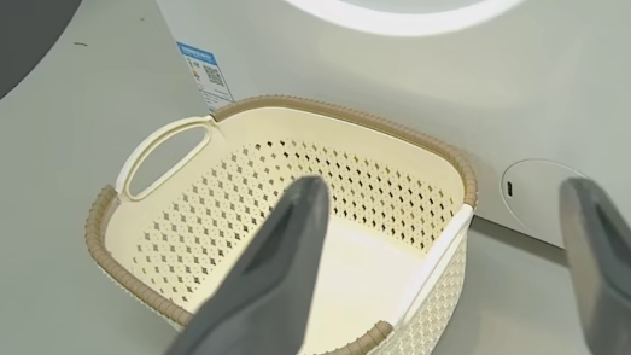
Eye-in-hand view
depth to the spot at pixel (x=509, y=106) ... 43 centimeters
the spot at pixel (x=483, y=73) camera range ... 43 centimeters
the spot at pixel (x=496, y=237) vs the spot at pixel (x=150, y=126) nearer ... the spot at pixel (x=496, y=237)
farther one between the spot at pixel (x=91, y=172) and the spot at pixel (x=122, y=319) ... the spot at pixel (x=91, y=172)
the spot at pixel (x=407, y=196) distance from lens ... 53 centimeters
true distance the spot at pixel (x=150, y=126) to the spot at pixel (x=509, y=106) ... 55 centimeters
